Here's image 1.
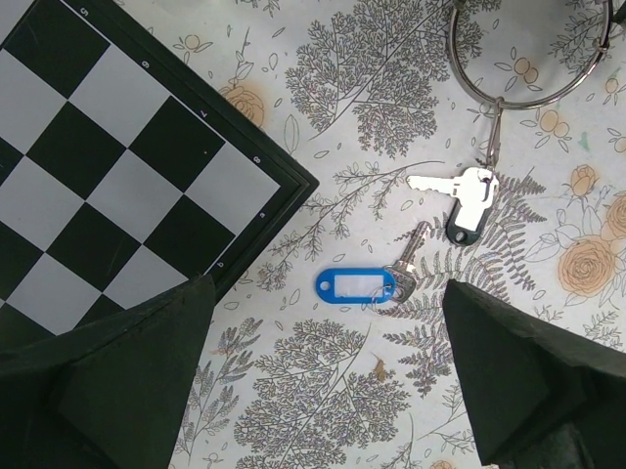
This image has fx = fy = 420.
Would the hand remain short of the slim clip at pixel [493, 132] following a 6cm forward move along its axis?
Yes
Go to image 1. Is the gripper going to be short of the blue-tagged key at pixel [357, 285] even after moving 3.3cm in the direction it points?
Yes
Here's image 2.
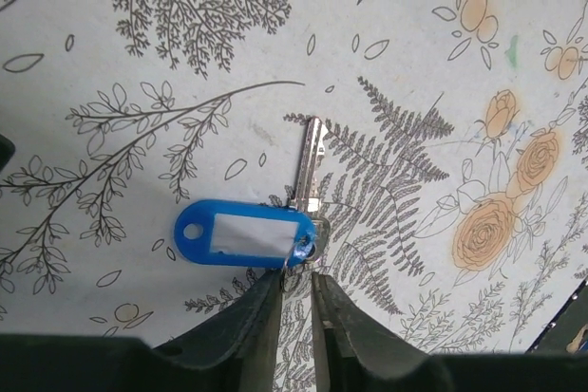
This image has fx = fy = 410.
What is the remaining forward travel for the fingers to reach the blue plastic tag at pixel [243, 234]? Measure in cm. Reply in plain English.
The blue plastic tag at pixel [243, 234]: 0.5cm.
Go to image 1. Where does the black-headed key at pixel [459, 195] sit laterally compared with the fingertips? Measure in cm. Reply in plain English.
7.9cm right, approximately.
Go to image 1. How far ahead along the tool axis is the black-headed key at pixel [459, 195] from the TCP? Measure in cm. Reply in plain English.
Roughly 10.2cm ahead of the tips.
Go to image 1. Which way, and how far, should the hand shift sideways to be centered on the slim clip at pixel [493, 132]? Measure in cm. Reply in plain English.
About 9.8cm right, I think.
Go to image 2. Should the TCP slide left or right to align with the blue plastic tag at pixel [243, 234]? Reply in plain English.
Left.
